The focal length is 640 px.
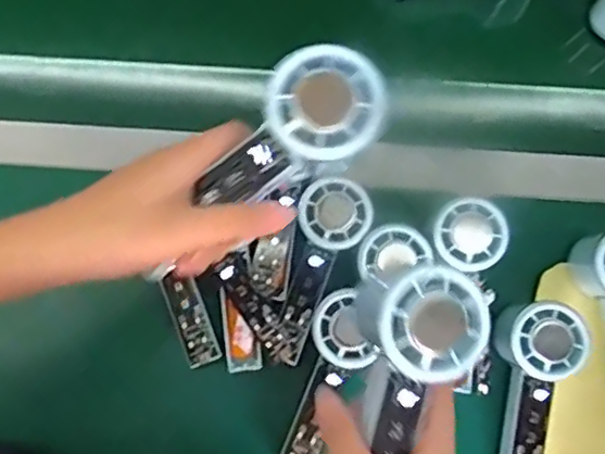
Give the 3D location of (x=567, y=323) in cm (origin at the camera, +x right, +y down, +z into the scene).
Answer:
(19.8, 7.2, 49.0)

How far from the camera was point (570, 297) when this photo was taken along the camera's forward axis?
21.37 inches

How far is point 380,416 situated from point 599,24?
46.4 centimetres

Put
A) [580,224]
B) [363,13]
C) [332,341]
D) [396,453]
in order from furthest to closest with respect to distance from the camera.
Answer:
[363,13], [580,224], [332,341], [396,453]

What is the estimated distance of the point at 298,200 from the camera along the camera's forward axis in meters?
0.516

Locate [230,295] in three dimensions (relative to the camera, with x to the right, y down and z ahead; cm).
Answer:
(-5.7, 5.5, 51.1)

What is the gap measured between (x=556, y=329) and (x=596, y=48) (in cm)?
31.2

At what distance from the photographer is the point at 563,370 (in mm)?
487

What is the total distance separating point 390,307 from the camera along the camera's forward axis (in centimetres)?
32.3

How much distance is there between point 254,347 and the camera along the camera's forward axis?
0.514 metres

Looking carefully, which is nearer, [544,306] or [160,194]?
[160,194]

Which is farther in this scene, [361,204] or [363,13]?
[363,13]

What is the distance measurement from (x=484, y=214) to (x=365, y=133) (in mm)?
226

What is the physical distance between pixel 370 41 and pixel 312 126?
1.728ft

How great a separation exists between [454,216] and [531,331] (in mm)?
103

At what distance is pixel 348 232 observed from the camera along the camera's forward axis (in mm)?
506

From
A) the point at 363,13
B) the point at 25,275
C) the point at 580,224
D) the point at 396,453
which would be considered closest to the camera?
the point at 25,275

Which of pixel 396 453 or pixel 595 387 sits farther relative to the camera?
pixel 595 387

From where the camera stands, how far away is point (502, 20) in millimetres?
673

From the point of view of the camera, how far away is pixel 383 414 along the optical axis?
0.334 m

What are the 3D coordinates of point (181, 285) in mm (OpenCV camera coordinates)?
(-97, 46, 513)

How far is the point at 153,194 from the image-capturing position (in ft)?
1.028

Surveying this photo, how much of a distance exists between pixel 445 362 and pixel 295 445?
0.209 m
